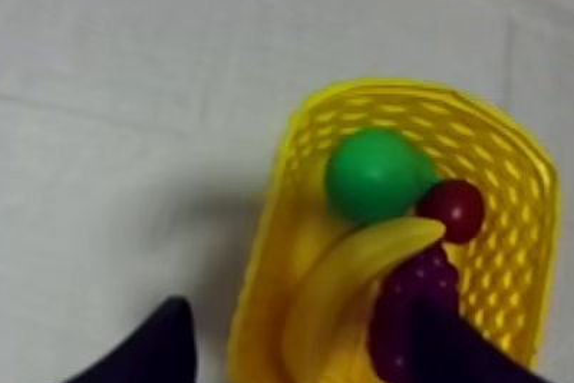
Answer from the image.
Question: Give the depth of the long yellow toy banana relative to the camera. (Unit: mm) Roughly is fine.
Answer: 344 mm

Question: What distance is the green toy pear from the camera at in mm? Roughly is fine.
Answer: 348 mm

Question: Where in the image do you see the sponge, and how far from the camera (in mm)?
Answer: no sponge visible

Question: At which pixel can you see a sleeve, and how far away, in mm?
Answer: no sleeve in this image

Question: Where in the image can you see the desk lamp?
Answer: no desk lamp in this image

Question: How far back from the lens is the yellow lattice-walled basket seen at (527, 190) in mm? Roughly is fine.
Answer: 345 mm

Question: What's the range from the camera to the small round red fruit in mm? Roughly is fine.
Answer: 366 mm

